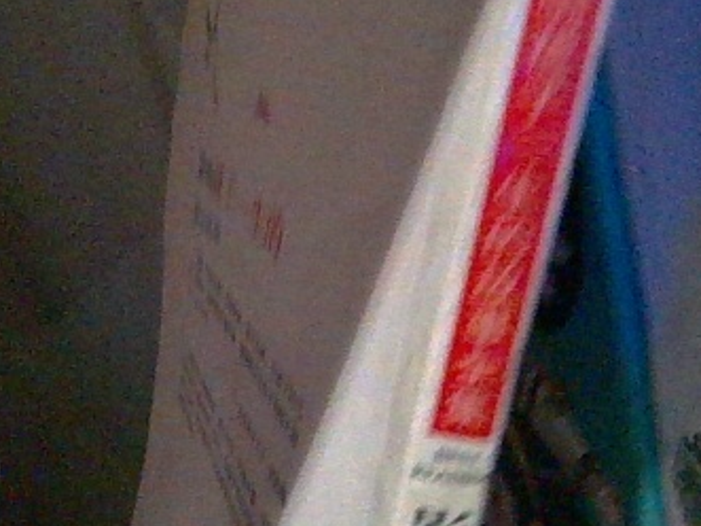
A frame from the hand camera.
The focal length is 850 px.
1. Find the left/right offset of the white-spined book at <426, 459> relative to the tips of the gripper.
right 6 millimeters
2. Estimate depth: the white-spined book at <426, 459>.
A: 119 millimeters B: 74 millimeters
B
